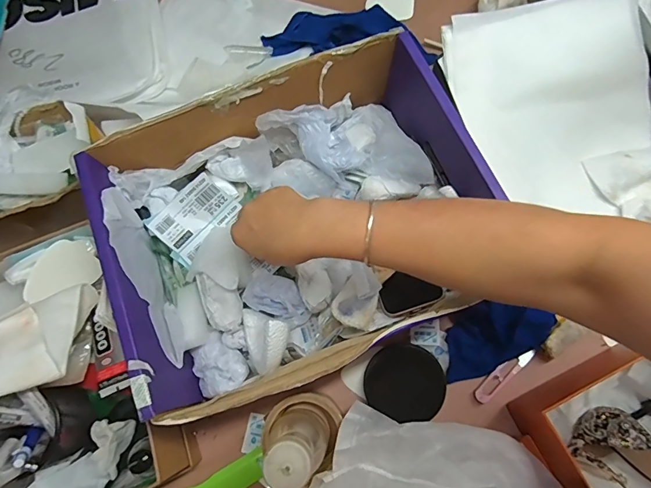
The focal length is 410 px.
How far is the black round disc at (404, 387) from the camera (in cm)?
49.5
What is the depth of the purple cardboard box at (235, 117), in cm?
47.5
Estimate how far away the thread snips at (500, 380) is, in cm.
50.5
